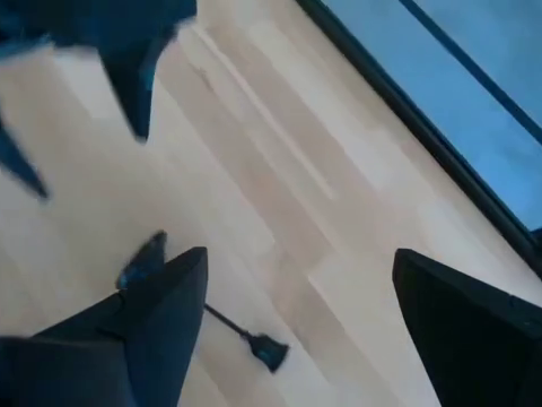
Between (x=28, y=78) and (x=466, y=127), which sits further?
(x=466, y=127)

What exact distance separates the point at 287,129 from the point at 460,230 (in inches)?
9.97

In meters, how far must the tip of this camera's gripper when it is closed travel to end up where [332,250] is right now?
0.324

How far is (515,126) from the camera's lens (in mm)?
1605

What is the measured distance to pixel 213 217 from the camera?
1.359 feet

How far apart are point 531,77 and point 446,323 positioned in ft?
6.946

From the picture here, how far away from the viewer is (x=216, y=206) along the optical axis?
0.419 m

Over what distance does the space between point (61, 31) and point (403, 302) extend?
19.8 centimetres

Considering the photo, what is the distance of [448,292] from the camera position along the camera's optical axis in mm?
79

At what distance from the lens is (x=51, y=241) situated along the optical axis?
0.377 meters

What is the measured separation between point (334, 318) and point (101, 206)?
0.283 meters

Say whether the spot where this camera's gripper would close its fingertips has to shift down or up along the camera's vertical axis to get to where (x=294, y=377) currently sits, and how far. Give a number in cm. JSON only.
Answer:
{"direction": "down", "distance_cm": 15.9}

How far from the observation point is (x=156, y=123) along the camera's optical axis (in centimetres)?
44.0

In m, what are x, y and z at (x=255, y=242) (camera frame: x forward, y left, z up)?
(0.413, 0.017, -0.044)

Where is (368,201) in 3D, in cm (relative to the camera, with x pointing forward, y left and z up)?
(45.3, -12.1, 0.2)

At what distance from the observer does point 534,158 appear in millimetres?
1564

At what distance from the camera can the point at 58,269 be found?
37.0 cm

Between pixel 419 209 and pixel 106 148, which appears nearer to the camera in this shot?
pixel 106 148

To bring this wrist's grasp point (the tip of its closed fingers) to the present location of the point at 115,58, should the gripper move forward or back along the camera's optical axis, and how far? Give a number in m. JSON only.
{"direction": "forward", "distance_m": 0.134}

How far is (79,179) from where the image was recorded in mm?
403

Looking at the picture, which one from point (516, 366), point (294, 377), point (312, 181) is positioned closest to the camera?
point (516, 366)

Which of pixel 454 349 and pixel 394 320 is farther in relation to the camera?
pixel 394 320

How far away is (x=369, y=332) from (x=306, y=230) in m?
0.132

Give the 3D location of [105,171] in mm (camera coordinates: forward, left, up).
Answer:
(411, 186, 36)

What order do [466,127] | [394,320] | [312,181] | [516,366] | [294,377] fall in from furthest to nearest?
[466,127] → [312,181] → [394,320] → [294,377] → [516,366]

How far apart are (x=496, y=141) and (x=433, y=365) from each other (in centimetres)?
176.6

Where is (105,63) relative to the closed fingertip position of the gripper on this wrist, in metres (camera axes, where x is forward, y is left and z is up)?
(0.142, 0.125, 0.114)
